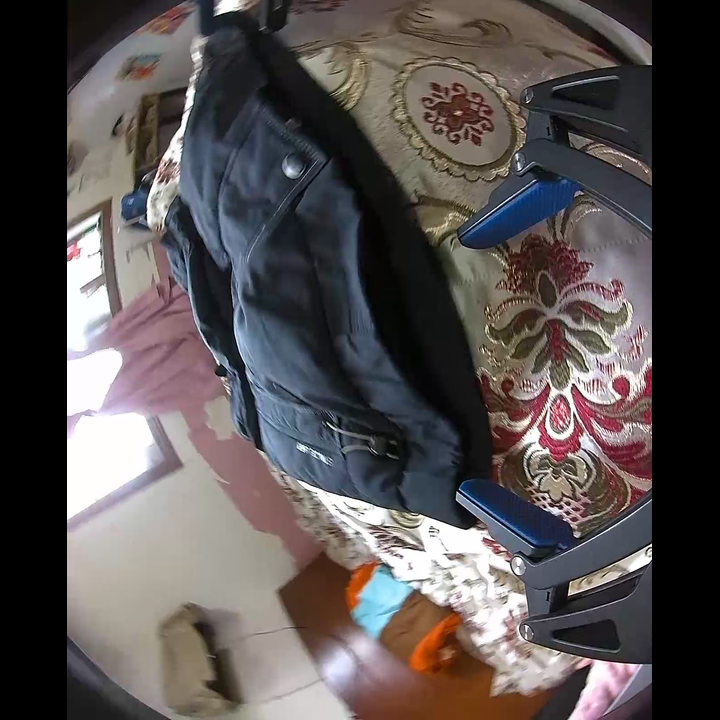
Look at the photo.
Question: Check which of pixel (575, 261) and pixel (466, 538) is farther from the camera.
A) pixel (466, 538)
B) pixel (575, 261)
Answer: A

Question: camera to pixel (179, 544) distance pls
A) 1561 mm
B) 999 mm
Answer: B

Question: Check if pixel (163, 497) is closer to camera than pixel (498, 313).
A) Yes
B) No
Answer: B

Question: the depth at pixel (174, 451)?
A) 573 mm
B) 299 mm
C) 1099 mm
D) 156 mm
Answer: C

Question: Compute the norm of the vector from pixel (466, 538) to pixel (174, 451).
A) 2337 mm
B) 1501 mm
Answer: B

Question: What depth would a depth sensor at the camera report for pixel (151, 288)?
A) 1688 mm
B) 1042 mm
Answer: B

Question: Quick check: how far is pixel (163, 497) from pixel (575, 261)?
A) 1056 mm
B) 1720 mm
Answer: B

